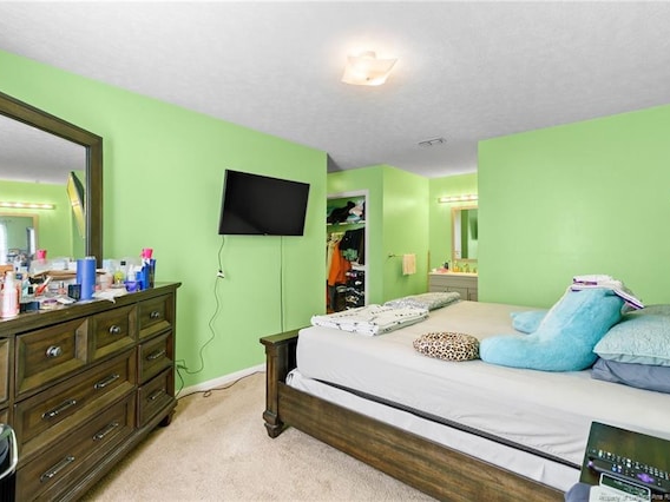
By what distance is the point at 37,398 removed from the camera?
1355mm

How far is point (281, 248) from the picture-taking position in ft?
11.7

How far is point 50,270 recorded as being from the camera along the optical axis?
5.77 feet

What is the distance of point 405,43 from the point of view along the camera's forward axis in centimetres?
183

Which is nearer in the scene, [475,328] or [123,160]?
[475,328]

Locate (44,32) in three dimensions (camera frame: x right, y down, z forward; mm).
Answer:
(-1514, -1143, 1807)

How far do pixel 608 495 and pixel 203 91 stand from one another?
2.87 meters

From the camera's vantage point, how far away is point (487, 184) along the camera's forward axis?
3.48 m

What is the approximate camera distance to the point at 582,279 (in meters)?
1.93

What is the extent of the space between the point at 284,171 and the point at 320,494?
9.27 ft

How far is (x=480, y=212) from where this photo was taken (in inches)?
140

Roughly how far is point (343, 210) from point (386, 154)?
157 centimetres

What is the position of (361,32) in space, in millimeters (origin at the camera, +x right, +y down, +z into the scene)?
(141, -1141, 1745)

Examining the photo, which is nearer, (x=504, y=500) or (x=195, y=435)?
(x=504, y=500)

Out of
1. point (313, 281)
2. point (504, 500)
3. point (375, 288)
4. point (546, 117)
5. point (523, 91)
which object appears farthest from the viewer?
point (375, 288)

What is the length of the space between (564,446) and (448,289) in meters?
3.45

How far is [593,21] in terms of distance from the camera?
1.62 m

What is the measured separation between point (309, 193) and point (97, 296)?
8.07 feet

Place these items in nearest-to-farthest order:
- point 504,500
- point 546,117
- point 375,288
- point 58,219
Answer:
point 504,500 < point 58,219 < point 546,117 < point 375,288

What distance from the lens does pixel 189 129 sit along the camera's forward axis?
9.18 ft

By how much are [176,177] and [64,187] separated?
2.61ft

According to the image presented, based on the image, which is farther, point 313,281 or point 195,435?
point 313,281

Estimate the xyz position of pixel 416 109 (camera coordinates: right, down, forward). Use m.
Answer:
(0.66, -1.15, 2.68)
